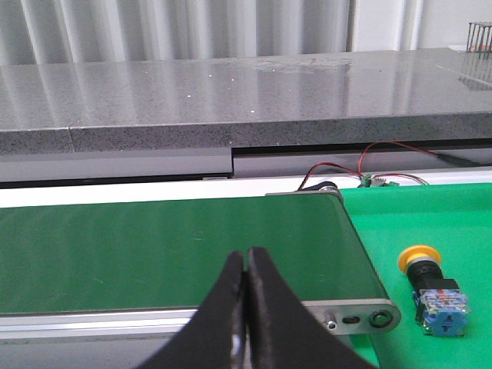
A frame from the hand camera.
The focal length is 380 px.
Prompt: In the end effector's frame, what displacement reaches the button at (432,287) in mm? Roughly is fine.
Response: That's 154mm to the right, 128mm down and 170mm forward.

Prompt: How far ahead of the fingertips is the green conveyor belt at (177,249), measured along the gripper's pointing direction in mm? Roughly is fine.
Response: Close to 177mm.

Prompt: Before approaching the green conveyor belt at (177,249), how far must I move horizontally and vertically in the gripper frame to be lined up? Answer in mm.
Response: The in-plane displacement from the gripper axis to the green conveyor belt at (177,249) amounts to 59mm to the left and 98mm down.

